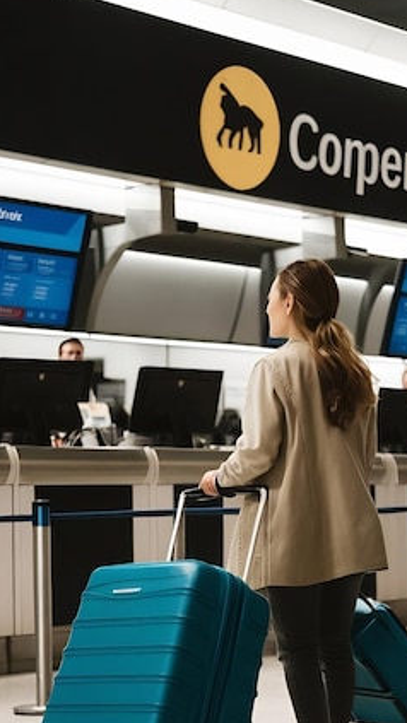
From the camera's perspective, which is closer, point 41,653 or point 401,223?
point 41,653

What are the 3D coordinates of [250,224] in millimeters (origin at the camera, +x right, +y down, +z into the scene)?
(367, -1067, 12459)

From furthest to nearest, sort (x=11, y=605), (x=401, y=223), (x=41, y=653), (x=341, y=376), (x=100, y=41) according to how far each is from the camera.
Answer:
1. (x=401, y=223)
2. (x=100, y=41)
3. (x=11, y=605)
4. (x=41, y=653)
5. (x=341, y=376)

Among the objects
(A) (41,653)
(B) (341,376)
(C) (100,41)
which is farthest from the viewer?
(C) (100,41)

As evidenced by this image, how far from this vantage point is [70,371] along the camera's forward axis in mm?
8119

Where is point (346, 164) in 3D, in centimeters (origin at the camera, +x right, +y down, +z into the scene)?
(97, -134, 1089)

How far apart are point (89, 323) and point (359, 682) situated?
6307mm

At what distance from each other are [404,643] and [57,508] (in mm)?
3523

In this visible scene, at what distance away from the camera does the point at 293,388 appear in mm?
4253

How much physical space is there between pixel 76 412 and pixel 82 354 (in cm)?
252

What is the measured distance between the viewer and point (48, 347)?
11905 mm

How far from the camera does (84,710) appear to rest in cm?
376

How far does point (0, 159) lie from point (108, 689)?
7190mm

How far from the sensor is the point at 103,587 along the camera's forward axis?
3900 millimetres

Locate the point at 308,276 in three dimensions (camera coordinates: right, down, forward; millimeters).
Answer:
(286, -232, 4336)

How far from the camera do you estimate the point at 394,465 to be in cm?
932

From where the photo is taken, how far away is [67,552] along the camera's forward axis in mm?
7761

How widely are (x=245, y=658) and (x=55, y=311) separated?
19.0 ft

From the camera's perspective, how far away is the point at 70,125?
9060mm

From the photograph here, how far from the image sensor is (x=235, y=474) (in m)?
4.20

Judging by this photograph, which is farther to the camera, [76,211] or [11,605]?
[76,211]

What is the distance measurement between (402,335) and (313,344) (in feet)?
24.8

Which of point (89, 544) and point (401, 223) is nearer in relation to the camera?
point (89, 544)
